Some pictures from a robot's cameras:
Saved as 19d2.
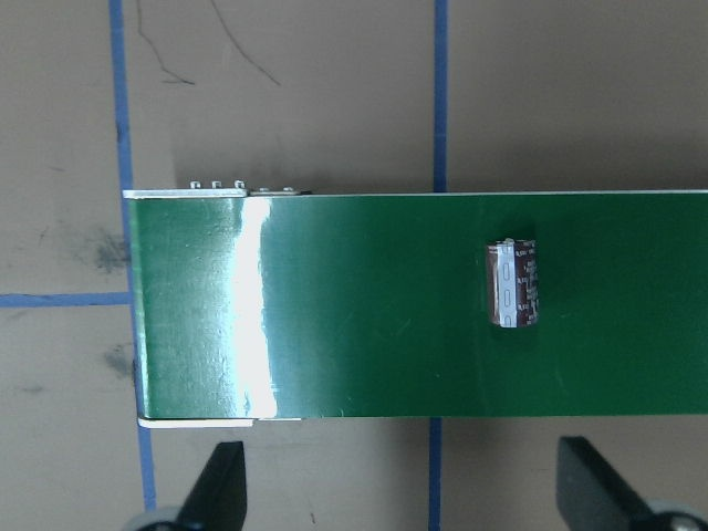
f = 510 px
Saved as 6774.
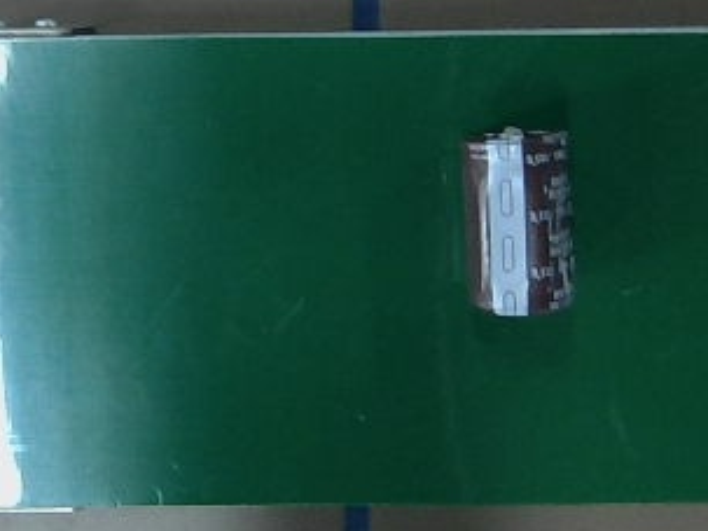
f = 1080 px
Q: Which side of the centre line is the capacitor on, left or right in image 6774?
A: right
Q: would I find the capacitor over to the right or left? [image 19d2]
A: right
